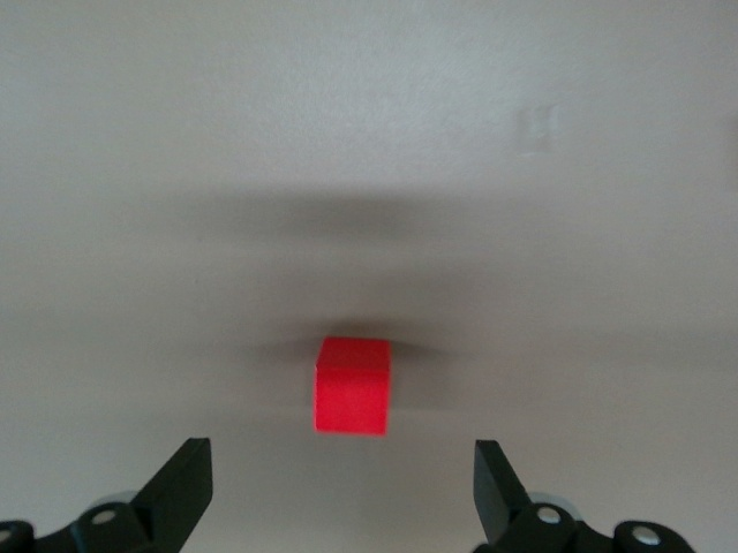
Prompt: what depth is the red cube at <353, 401> at
[1] 1139 mm [2] 570 mm [3] 285 mm
Response: [3] 285 mm

Prompt: Camera distance of pixel <187, 301>?
[1] 324 mm [2] 709 mm [3] 148 mm [4] 68 mm
Response: [1] 324 mm

Prompt: Which is nearer in depth, pixel <91, 414> or pixel <208, 32>?
[1] pixel <91, 414> [2] pixel <208, 32>
Response: [2] pixel <208, 32>

